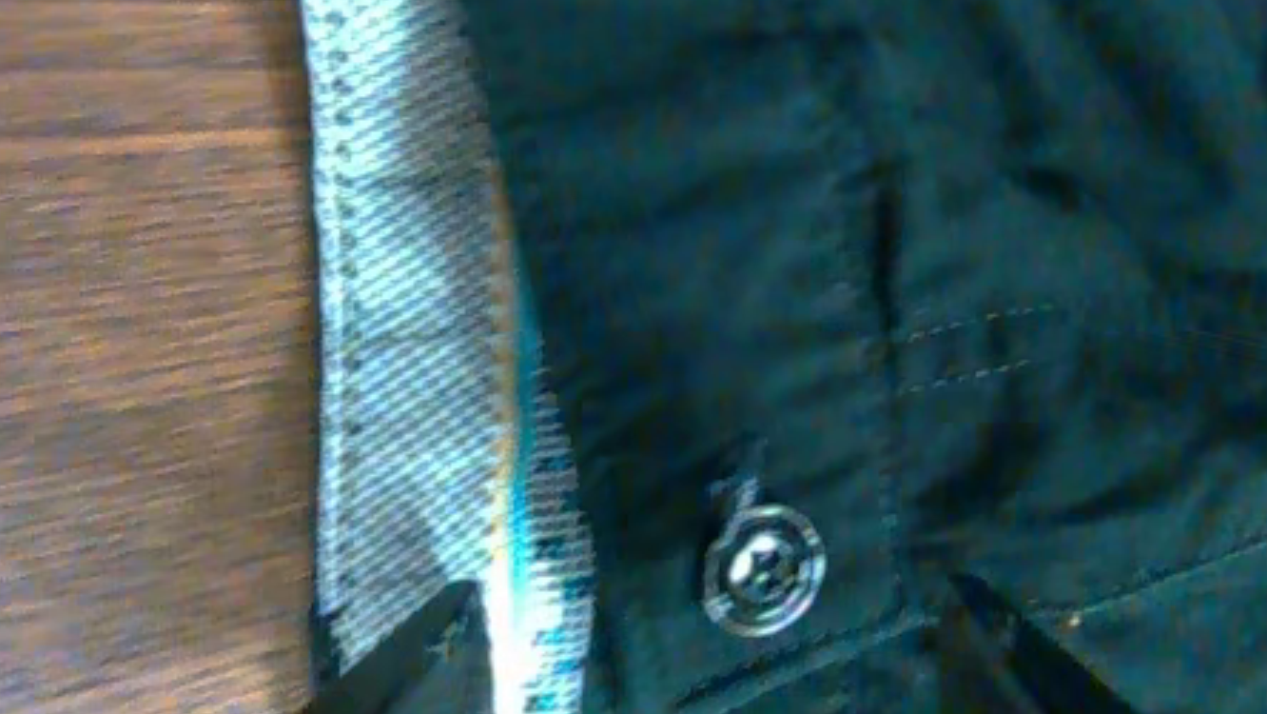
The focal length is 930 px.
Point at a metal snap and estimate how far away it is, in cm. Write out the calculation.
Position in the image: (763, 569)
Opposite edges: (763, 506), (763, 635)
Span in pixels = 635 − 506 = 129 px
Real span ≈ 1.6 cm
Distance = focal length × real span ÷ span in pixels = 930 × 1.6 ÷ 129 = 11.5 cm
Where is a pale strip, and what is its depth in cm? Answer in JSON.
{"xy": [389, 298], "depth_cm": 9.3}
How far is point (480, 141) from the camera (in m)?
0.097
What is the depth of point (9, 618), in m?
0.088
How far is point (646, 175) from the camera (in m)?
0.104
